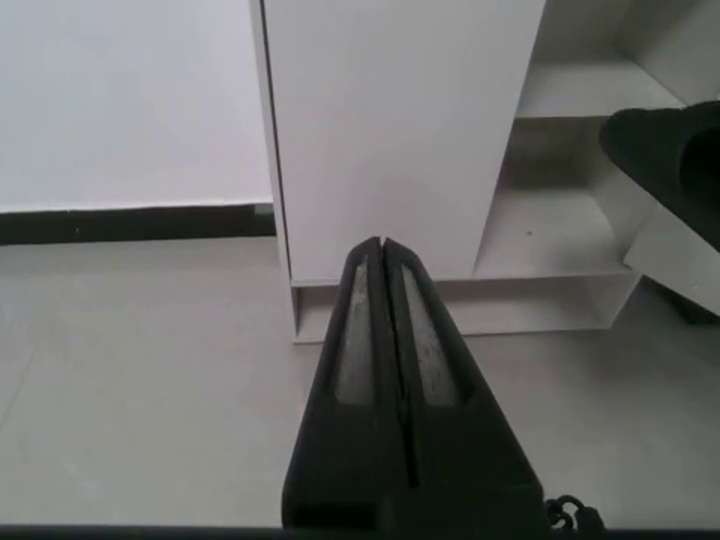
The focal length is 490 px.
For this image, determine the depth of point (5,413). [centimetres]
~56.8 centimetres.
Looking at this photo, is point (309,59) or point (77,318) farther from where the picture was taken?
Point (77,318).
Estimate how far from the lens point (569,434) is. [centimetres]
~59.2 centimetres.
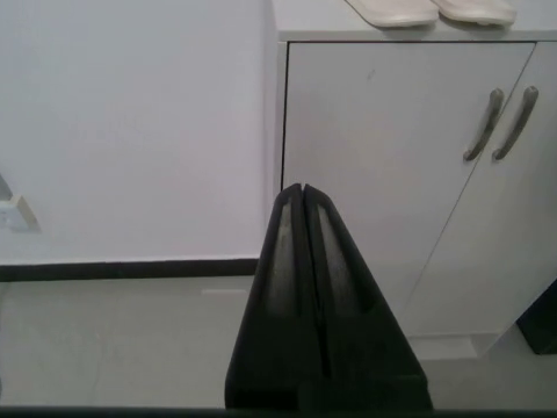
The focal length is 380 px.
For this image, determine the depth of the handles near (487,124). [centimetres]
~37.4 centimetres.
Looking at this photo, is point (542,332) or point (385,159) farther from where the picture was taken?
Point (542,332).
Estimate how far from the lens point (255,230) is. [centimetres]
~81.3 centimetres.
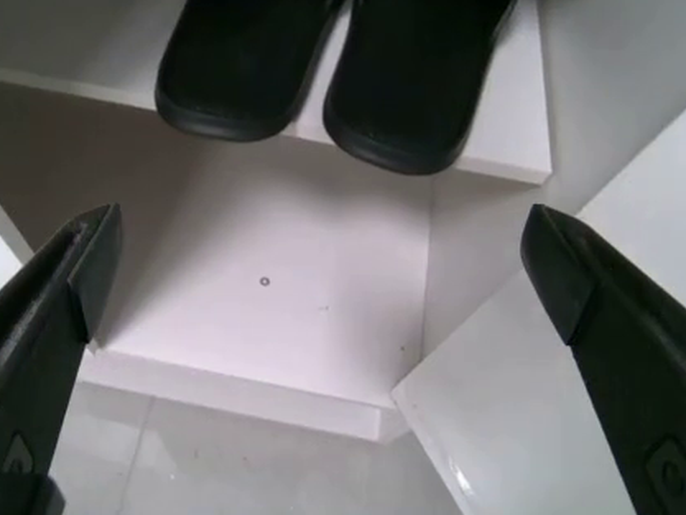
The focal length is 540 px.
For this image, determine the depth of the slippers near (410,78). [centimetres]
~24.9 centimetres.
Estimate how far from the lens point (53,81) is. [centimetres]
~25.5 centimetres.
